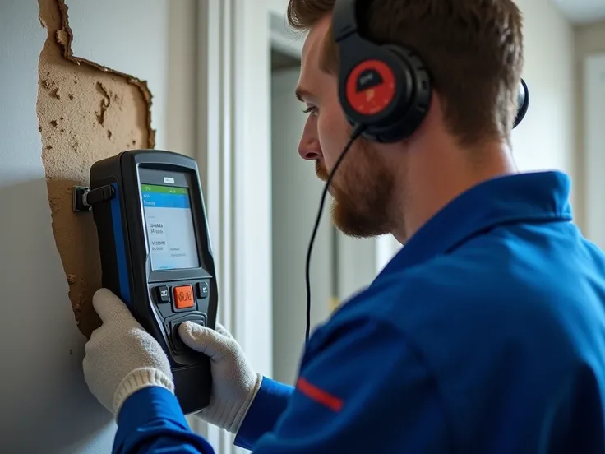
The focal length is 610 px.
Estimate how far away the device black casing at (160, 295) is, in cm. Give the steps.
Edge pixels: (136, 149), (185, 413)
Real size ≈ 34.0 cm
Apparent size = √((185 − 136)² + (413 − 149)²) = 269 px
Depth = focal length × real size / apparent size = 610 × 34.0 / 269 = 77.1 cm
